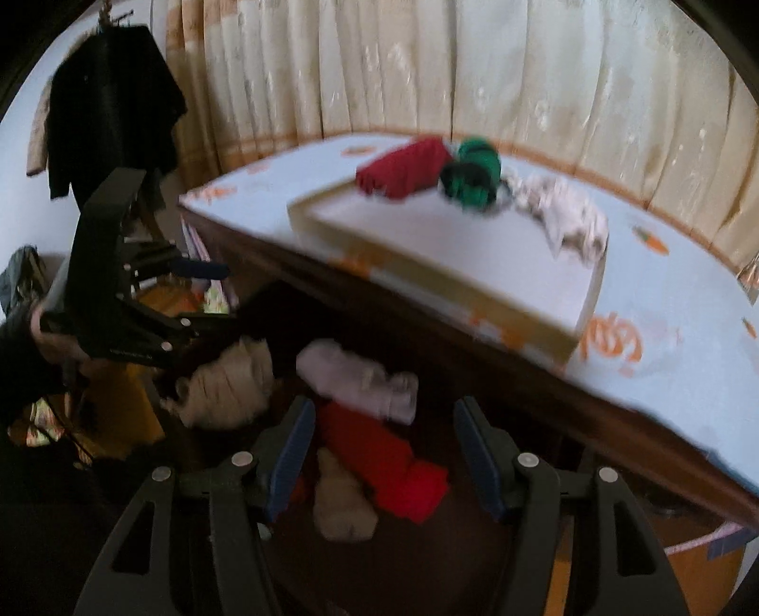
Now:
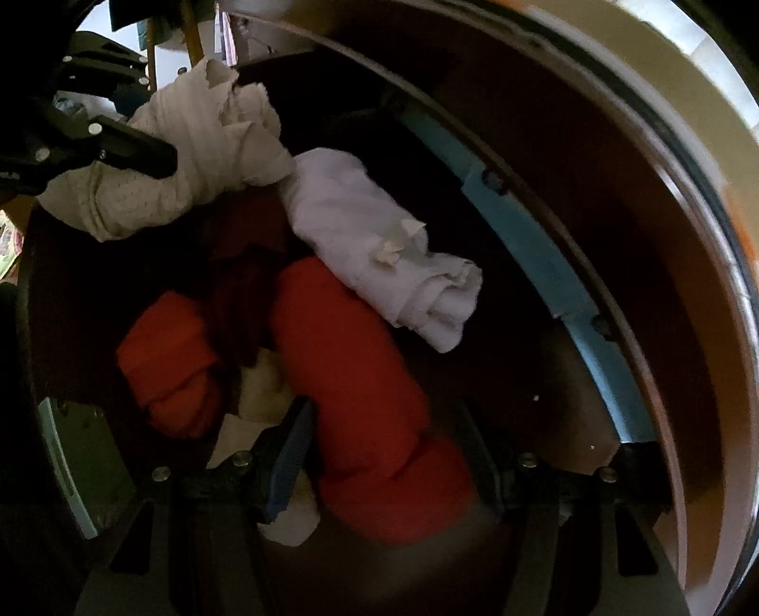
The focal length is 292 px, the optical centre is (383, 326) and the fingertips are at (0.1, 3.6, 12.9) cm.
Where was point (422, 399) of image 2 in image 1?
[408, 447]
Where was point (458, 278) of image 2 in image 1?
[402, 386]
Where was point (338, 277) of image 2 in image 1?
[347, 408]
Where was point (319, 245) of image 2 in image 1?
[332, 395]
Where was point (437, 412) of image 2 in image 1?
[419, 452]
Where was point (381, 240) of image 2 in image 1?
[359, 382]
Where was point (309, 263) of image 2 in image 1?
[332, 403]
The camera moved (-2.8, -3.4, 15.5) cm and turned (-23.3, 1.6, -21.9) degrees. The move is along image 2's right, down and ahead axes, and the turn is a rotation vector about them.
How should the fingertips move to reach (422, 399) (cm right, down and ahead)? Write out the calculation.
Same point in image 1: (408, 447)
Lens distortion: too large to triangulate
Depth by eye ≈ 12.9 cm
Right of the camera = (x - centre x) * depth / focal length = (422 - 383) * 12.9 / 292 = 1.7 cm
Down from the camera = (y - centre y) * depth / focal length = (399 - 326) * 12.9 / 292 = 3.2 cm
Offset = (right, down, depth) - fingertips = (1.7, 3.2, 12.9) - (0.1, 3.6, 12.9) = (1.6, -0.4, 0.0) cm
Would the fingertips close on that exact spot? yes
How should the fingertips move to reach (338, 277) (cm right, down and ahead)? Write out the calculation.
Same point in image 1: (347, 408)
Lens distortion: too large to triangulate
Depth by eye ≈ 13.5 cm
Right of the camera = (x - centre x) * depth / focal length = (338 - 383) * 13.5 / 292 = -2.1 cm
Down from the camera = (y - centre y) * depth / focal length = (277 - 326) * 13.5 / 292 = -2.3 cm
Offset = (right, down, depth) - fingertips = (-2.1, -2.3, 13.5) - (0.1, 3.6, 12.9) = (-2.2, -5.9, 0.6) cm
Would the fingertips close on that exact spot? no
